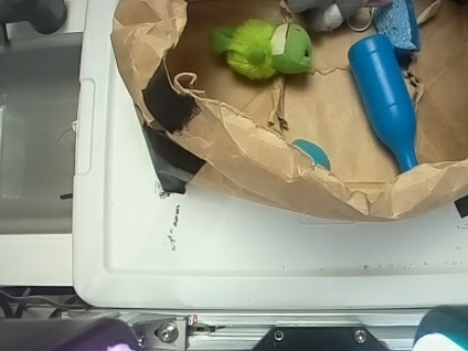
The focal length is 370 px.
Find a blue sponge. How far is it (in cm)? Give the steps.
Pixel: (396, 10)
Edge pixels: (374, 24), (416, 13)
Apparent span = sqrt((416 - 374)^2 + (24 - 13)^2) = 43 px
Actual span ≈ 3.1 cm
Depth = focal length * actual span / apparent span = 370 * 3.1 / 43 = 26.7 cm
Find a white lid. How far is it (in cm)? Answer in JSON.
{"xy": [316, 256], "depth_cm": 27.5}
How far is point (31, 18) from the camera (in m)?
0.301
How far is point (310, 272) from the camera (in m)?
0.274
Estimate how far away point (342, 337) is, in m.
0.256
